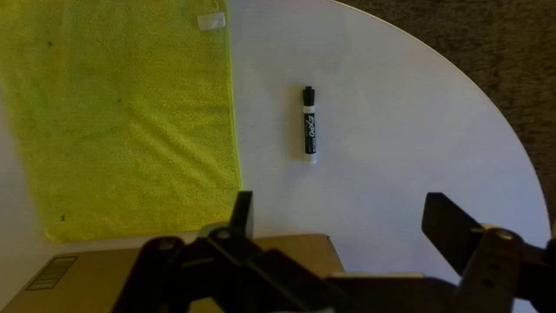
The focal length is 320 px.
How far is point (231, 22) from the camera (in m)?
0.440
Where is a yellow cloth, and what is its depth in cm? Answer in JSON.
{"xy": [130, 108], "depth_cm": 46.4}
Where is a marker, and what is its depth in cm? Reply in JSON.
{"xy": [309, 130], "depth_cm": 49.1}
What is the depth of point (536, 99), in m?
1.259
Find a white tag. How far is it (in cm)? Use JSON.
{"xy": [211, 20], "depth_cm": 43.7}
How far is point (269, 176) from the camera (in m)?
0.522
